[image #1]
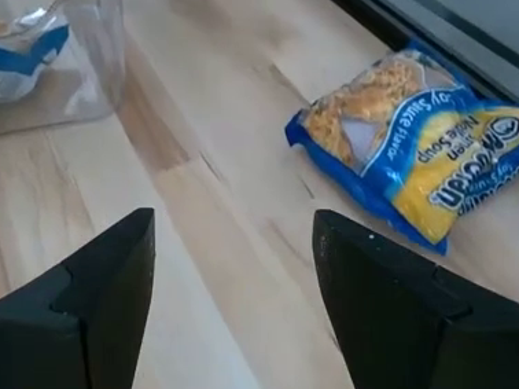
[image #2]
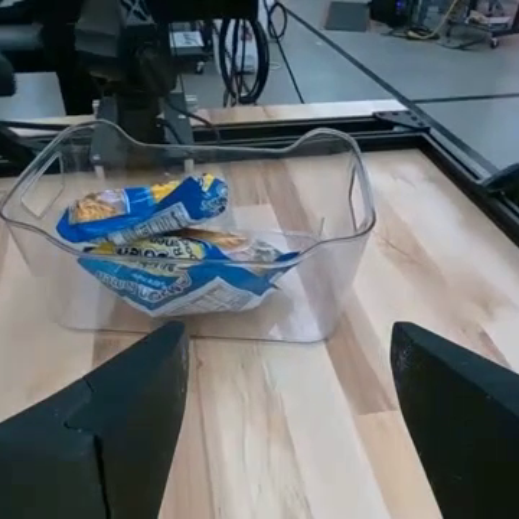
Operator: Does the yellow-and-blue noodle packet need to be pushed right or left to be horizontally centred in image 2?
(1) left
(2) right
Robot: (2) right
